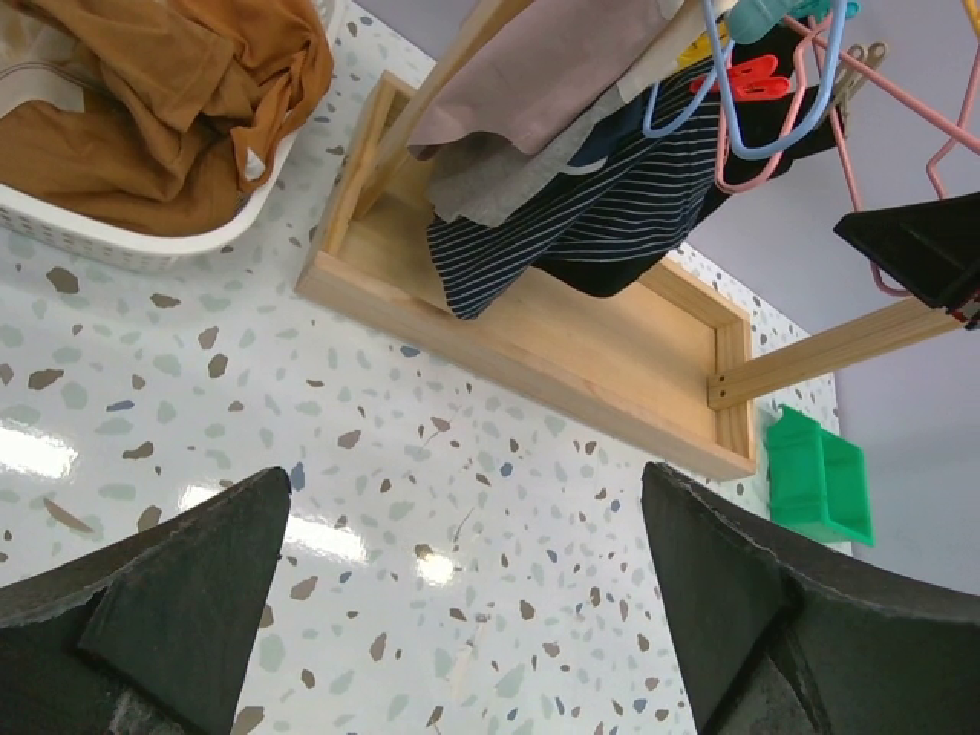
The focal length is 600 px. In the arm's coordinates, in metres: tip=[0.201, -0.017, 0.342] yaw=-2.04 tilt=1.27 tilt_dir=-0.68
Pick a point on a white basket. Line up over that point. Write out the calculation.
White basket: pixel (83, 236)
Going straight down, the gripper lands at: (207, 553)
Offset right in the image ~ -0.109 m
Offset up in the image ~ 0.169 m
Image right, in the arm's axes = (cos(yaw), sin(yaw)) = (cos(-2.04), sin(-2.04)) = (-0.452, -0.892)
Image up, in the arm's axes = (-sin(yaw), cos(yaw)) = (0.892, -0.452)
Move = offset right * image right + offset up * image up = -0.109 * (-0.452, -0.892) + 0.169 * (0.892, -0.452) = (0.200, 0.021) m
Target = tip + move = (0.201, -0.017) + (0.200, 0.021) = (0.401, 0.004) m
Length of the move = sqrt(0.200**2 + 0.021**2) = 0.201 m
Lined up before moving (within 0.02 m)? 0.201 >= 0.02, so no
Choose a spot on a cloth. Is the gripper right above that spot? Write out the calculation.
Cloth: pixel (631, 210)
Going straight down, the gripper lands at: (207, 553)
Offset right in the image ~ 0.185 m
Offset up in the image ~ 0.212 m
Image right, in the arm's axes = (cos(yaw), sin(yaw)) = (cos(-2.04), sin(-2.04)) = (-0.452, -0.892)
Image up, in the arm's axes = (-sin(yaw), cos(yaw)) = (0.892, -0.452)
Move = offset right * image right + offset up * image up = 0.185 * (-0.452, -0.892) + 0.212 * (0.892, -0.452) = (0.105, -0.261) m
Target = tip + move = (0.201, -0.017) + (0.105, -0.261) = (0.306, -0.278) m
Length of the move = sqrt(0.105**2 + (-0.261)**2) = 0.281 m
Lined up (within 0.02 m)? 0.281 >= 0.02, so no
